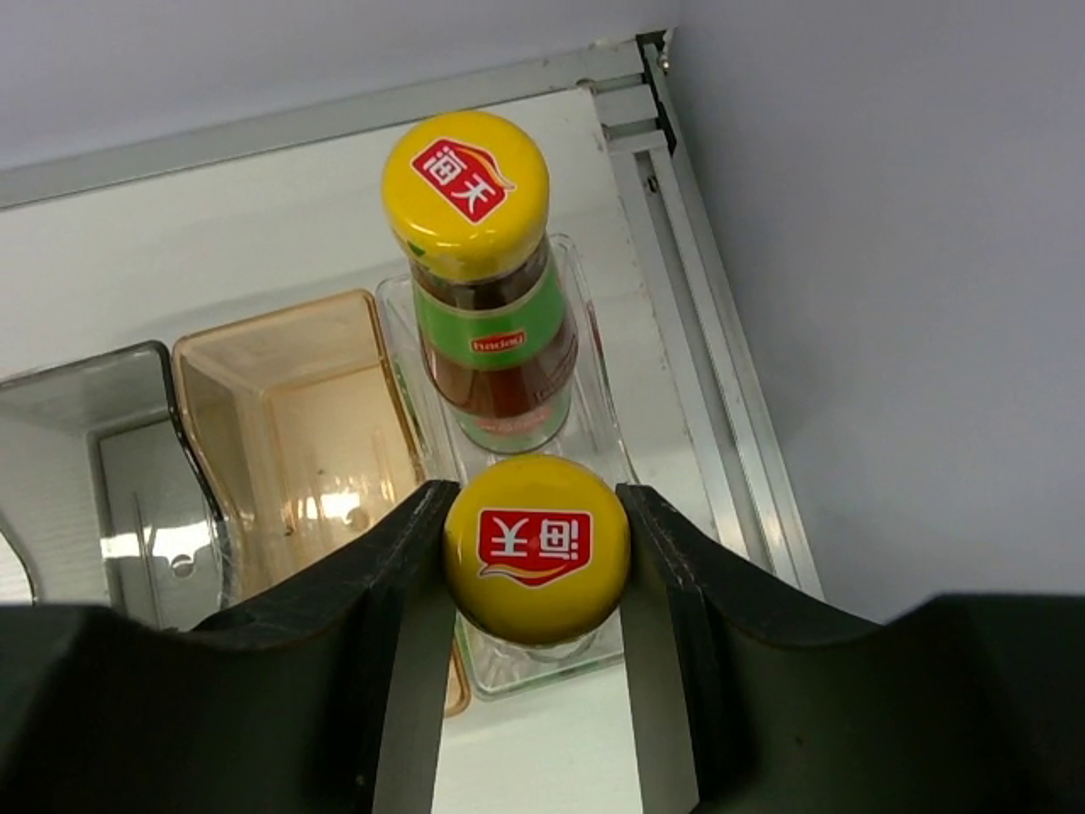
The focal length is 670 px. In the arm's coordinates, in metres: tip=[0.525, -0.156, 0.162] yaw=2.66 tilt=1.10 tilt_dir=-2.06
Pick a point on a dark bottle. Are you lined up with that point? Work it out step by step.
Dark bottle: at (560, 594)
Going straight down, the gripper lands at: (536, 497)
Offset right in the picture ~ 0.004 m
Offset up in the picture ~ -0.019 m
Picture right, in the arm's axes = (cos(yaw), sin(yaw)) = (cos(2.66), sin(2.66)) = (-0.886, 0.463)
Picture up, in the arm's axes = (-sin(yaw), cos(yaw)) = (-0.463, -0.886)
Move = offset right * picture right + offset up * picture up = 0.004 * (-0.886, 0.463) + (-0.019) * (-0.463, -0.886) = (0.005, 0.019) m
Target = tip + move = (0.525, -0.156) + (0.005, 0.019) = (0.530, -0.137) m
Distance to move = sqrt(0.005**2 + 0.019**2) = 0.01965 m
Lined up (within 0.02 m)? 0.01965 < 0.02, so yes
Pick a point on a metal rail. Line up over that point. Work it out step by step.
Metal rail: at (678, 289)
Going straight down, the gripper lands at: (536, 497)
Offset right in the picture ~ 0.073 m
Offset up in the picture ~ 0.126 m
Picture right, in the arm's axes = (cos(yaw), sin(yaw)) = (cos(2.66), sin(2.66)) = (-0.886, 0.463)
Picture up, in the arm's axes = (-sin(yaw), cos(yaw)) = (-0.463, -0.886)
Move = offset right * picture right + offset up * picture up = 0.073 * (-0.886, 0.463) + 0.126 * (-0.463, -0.886) = (-0.123, -0.078) m
Target = tip + move = (0.525, -0.156) + (-0.123, -0.078) = (0.402, -0.234) m
Distance to move = sqrt((-0.123)**2 + (-0.078)**2) = 0.146 m
Lined up before moving (within 0.02 m)? 0.146 >= 0.02, so no
